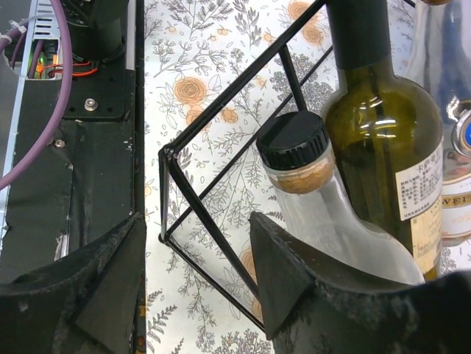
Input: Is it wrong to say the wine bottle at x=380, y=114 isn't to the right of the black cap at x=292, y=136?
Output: yes
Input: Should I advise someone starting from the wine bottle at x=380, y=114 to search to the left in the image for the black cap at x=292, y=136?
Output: yes
